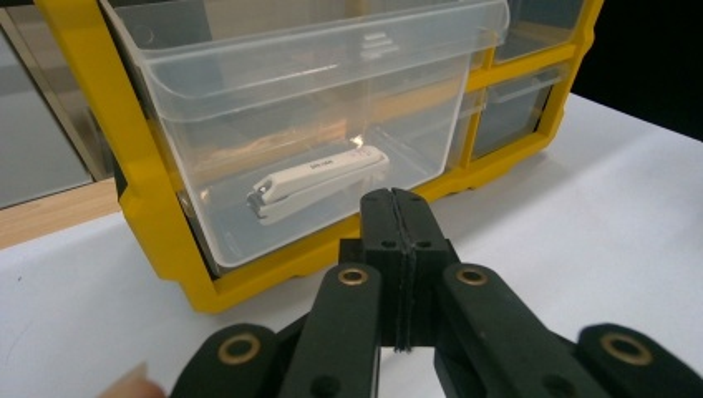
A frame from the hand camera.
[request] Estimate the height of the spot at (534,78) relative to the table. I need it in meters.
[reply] 0.100 m
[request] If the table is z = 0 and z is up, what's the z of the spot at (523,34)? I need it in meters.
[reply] 0.140 m
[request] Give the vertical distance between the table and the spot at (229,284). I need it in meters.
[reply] 0.026 m
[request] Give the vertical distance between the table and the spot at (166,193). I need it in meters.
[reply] 0.114 m
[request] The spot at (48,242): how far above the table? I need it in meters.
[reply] 0.000 m
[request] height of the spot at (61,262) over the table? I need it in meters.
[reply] 0.000 m
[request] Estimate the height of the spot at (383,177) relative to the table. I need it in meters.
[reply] 0.129 m
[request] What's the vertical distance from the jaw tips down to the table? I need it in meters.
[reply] 0.147 m
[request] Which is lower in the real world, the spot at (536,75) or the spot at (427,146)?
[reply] the spot at (536,75)
